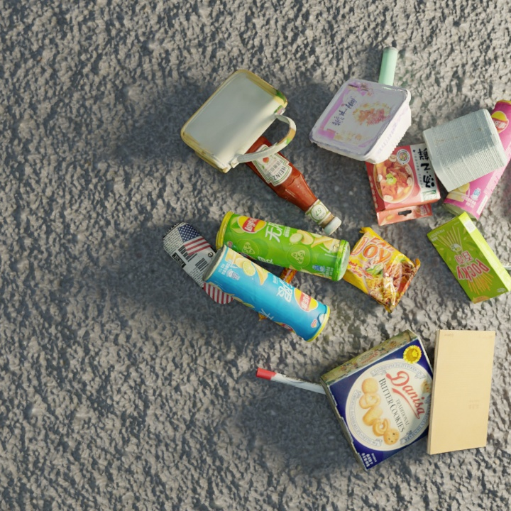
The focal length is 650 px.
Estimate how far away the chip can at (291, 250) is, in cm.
109.6
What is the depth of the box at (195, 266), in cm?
111.9
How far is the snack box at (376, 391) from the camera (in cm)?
111.5
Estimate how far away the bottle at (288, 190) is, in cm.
112.2
